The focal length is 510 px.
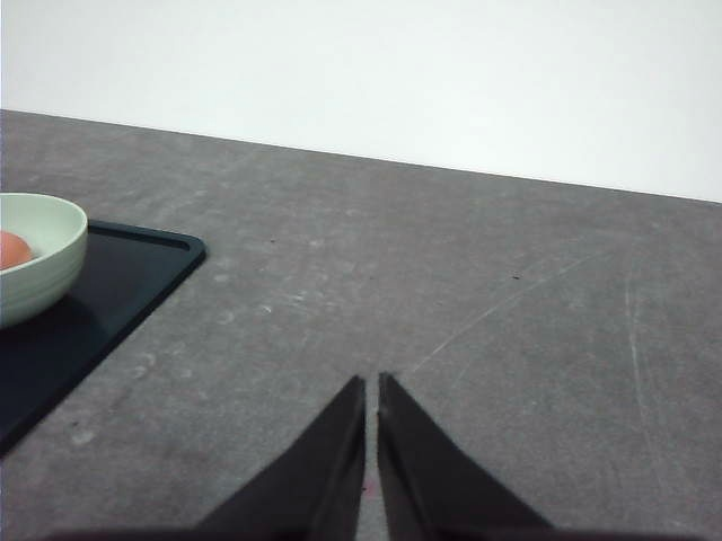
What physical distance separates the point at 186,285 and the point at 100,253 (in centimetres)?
8.9

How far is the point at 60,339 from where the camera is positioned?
32.6cm

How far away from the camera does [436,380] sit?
1.083 ft

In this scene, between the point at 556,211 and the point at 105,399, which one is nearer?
the point at 105,399

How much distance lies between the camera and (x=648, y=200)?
0.676 m

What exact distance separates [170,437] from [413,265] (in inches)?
10.05

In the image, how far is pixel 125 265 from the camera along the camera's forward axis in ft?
1.352

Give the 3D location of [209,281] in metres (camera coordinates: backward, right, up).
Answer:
(-0.408, -0.129, -0.010)

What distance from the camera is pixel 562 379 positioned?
1.120ft

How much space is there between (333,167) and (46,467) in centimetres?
50.0

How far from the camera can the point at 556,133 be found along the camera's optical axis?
0.671 metres

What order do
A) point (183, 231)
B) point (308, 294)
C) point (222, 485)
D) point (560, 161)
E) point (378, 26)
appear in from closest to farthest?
point (222, 485), point (308, 294), point (183, 231), point (378, 26), point (560, 161)

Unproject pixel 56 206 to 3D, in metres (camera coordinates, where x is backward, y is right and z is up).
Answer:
(-0.370, -0.227, 0.045)

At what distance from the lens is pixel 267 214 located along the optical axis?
530 mm

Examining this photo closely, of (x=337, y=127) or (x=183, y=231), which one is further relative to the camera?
(x=337, y=127)

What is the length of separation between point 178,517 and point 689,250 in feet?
1.770

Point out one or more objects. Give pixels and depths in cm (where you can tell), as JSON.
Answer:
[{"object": "tray", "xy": [123, 283], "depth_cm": 39.0}, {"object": "bowl", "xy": [40, 253]}]

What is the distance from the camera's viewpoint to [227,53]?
68.3 cm
